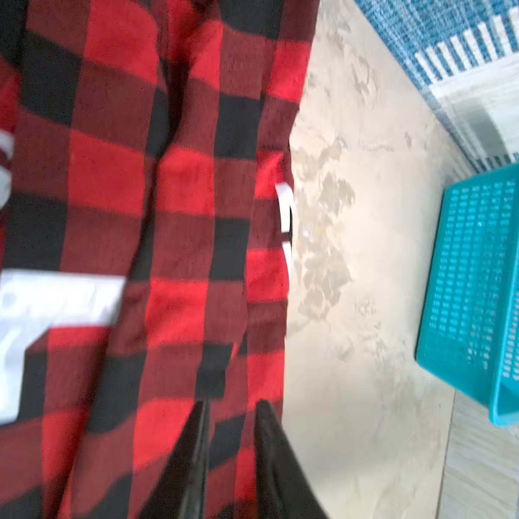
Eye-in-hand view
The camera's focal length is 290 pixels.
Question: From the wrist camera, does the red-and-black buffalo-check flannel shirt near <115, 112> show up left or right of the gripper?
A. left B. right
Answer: A

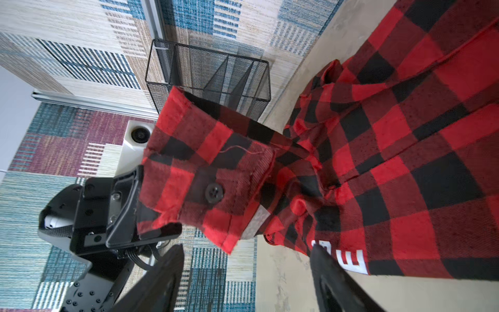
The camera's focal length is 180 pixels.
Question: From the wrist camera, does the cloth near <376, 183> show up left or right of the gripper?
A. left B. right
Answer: B

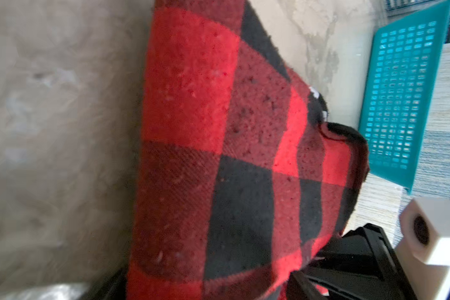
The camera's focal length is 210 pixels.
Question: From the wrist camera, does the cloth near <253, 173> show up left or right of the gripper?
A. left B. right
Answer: B

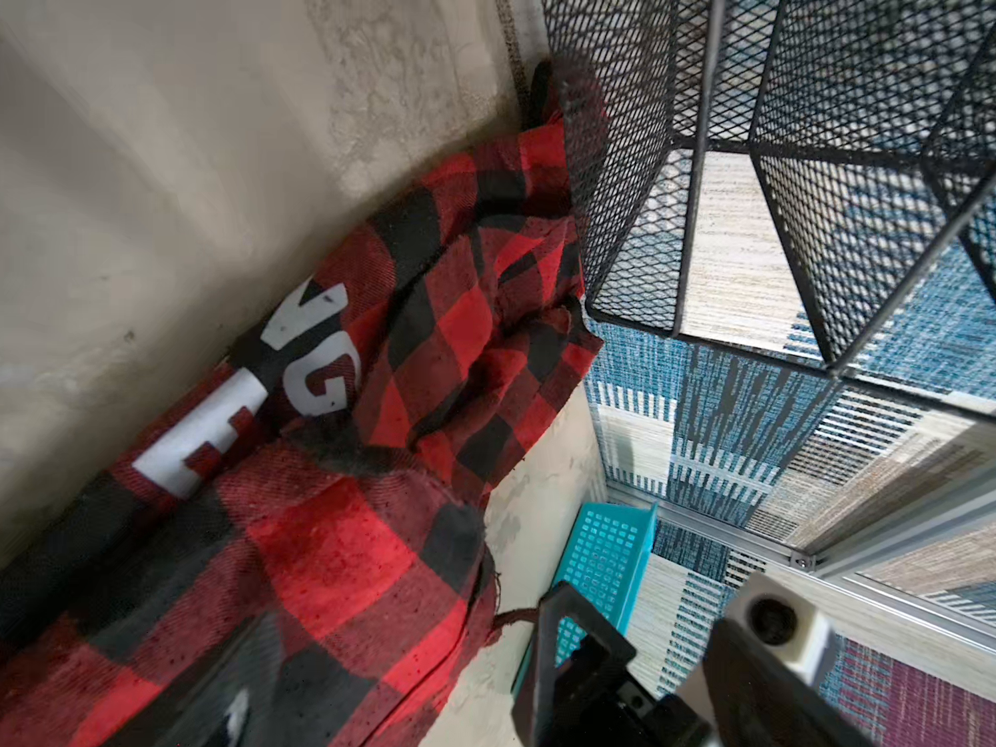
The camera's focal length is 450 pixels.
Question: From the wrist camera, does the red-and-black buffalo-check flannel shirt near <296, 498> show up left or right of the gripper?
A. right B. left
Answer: B

